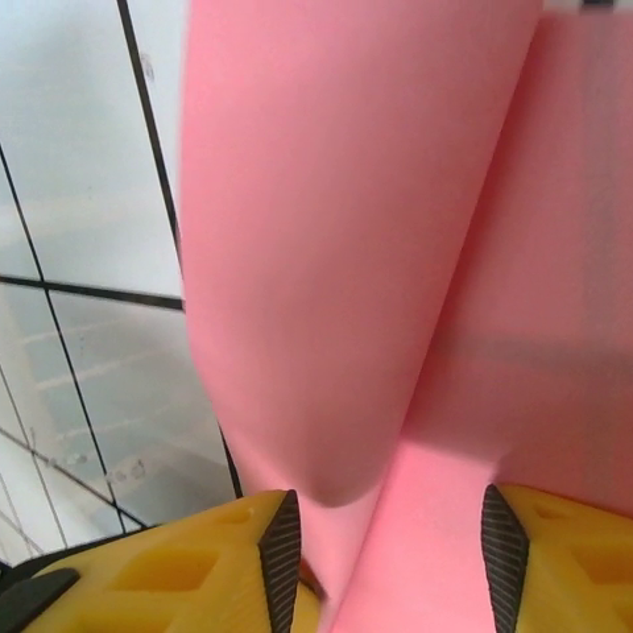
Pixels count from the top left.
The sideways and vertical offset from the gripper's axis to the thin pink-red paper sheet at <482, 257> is 0.013 m to the right and 0.046 m up.
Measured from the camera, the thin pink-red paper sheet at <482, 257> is 0.079 m away.
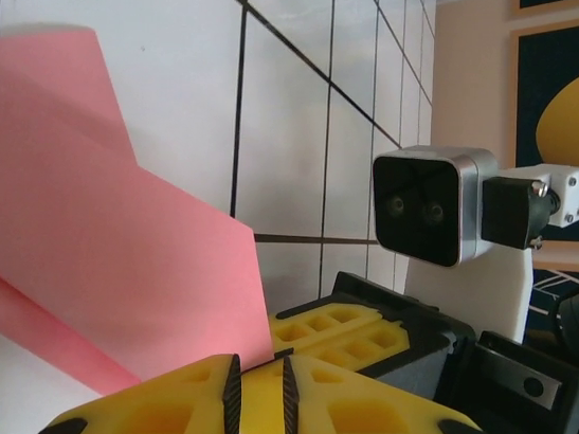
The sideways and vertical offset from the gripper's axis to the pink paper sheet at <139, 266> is 0.031 m to the left and 0.015 m up.
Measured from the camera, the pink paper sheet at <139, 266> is 0.106 m away.
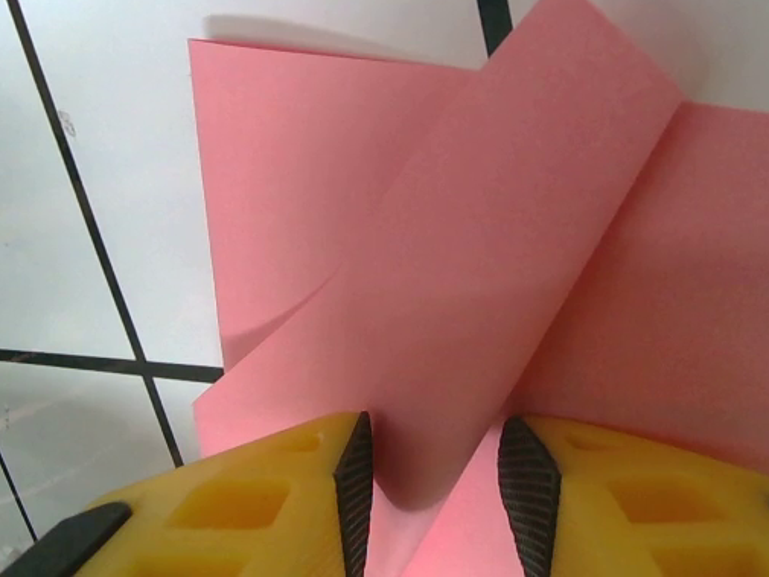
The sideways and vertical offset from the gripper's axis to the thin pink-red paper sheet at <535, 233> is 0.010 m to the right and 0.037 m up.
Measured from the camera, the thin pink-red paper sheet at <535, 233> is 0.074 m away.
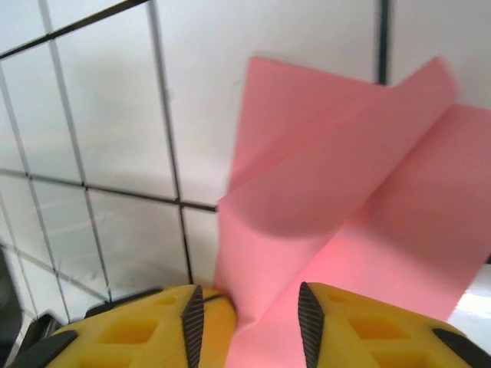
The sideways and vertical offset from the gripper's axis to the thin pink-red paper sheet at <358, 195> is 0.037 m to the right and 0.023 m up.
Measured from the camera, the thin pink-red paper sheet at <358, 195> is 0.105 m away.
